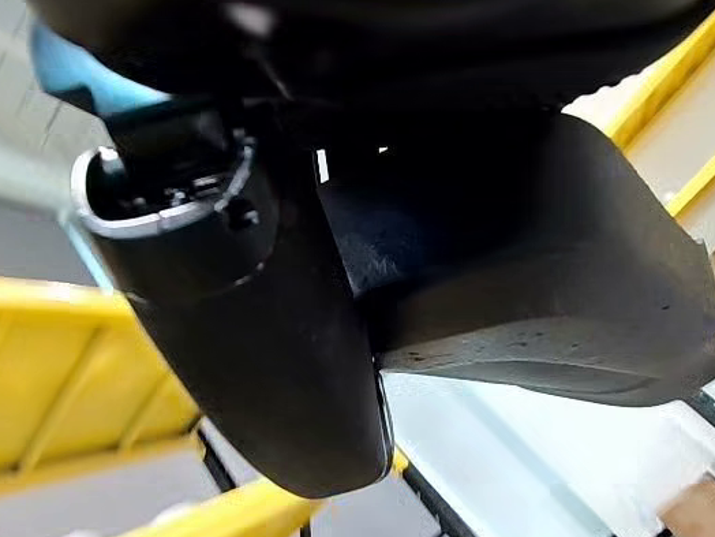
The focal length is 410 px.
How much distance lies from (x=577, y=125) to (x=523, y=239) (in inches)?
0.96

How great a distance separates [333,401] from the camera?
0.254ft

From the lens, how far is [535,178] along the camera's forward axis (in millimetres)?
75

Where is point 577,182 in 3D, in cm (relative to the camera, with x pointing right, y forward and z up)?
(4.1, 7.6, 1.6)

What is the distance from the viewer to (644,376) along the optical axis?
0.106 m

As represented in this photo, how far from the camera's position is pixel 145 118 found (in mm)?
55

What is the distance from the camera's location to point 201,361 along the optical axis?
0.065 m

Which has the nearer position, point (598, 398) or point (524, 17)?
point (524, 17)

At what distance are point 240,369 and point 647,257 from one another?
0.083 metres

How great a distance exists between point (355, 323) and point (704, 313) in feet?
0.280

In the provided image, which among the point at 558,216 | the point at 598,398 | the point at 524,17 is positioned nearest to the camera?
the point at 524,17

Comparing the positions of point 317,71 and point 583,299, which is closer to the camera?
point 317,71

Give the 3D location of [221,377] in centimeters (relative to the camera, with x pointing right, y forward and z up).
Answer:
(-2.2, 6.7, -1.8)

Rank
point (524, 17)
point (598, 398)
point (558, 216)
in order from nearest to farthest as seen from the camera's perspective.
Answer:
1. point (524, 17)
2. point (558, 216)
3. point (598, 398)

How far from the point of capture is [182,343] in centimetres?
6.2

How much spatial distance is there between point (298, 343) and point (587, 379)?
81 mm

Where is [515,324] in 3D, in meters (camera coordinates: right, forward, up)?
(0.030, 0.078, -0.011)

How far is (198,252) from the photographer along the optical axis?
56 millimetres

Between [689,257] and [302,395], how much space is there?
0.095 meters

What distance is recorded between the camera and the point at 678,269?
9.0 centimetres

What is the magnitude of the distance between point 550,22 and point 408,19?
17 millimetres

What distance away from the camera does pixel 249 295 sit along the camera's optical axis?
61 millimetres

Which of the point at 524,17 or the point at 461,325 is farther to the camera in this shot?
the point at 461,325
